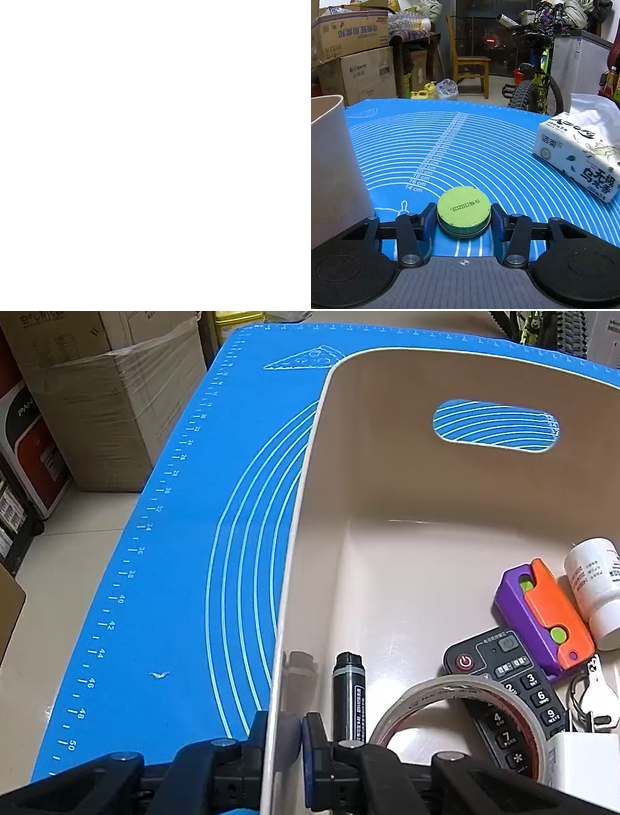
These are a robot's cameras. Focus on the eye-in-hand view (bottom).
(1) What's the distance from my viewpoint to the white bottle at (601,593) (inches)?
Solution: The camera is 8.9 in from the white bottle at (601,593).
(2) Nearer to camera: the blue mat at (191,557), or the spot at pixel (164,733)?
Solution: The spot at pixel (164,733) is the nearer one.
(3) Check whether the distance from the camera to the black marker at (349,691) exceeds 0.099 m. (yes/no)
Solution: yes
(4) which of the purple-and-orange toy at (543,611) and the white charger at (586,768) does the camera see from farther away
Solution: The purple-and-orange toy is further.
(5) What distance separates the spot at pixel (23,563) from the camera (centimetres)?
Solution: Around 91.5 cm.
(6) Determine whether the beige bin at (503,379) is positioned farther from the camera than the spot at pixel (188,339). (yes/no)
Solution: no
